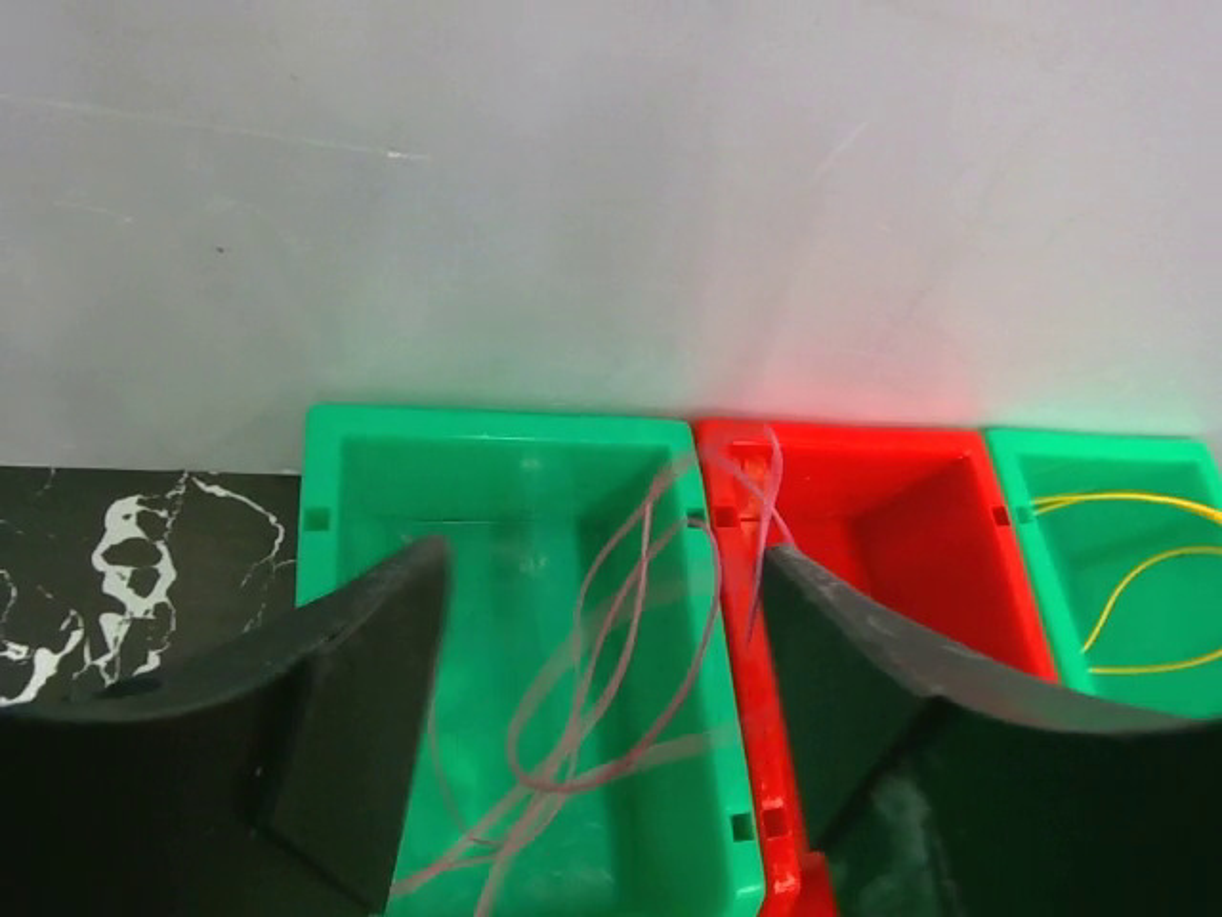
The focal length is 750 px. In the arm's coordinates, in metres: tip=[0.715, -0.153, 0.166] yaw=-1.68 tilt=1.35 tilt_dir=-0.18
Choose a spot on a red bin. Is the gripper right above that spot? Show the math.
Red bin: pixel (898, 516)
Where the gripper would land: (495, 686)
Gap right in the image ≈ 0.158 m
Gap up in the image ≈ 0.072 m
Image right, in the arm's axes = (cos(yaw), sin(yaw)) = (cos(-1.68), sin(-1.68)) = (-0.109, -0.994)
Image up, in the arm's axes = (-sin(yaw), cos(yaw)) = (0.994, -0.109)
Move = gap right × image right + gap up × image up = 0.158 × (-0.109, -0.994) + 0.072 × (0.994, -0.109) = (0.054, -0.165) m
Goal = tip + move = (0.715, -0.153) + (0.054, -0.165) = (0.769, -0.318) m
Distance to move = √(0.054² + (-0.165)²) = 0.174 m
Lined up (within 0.02 m)? 0.174 ≥ 0.02, so no
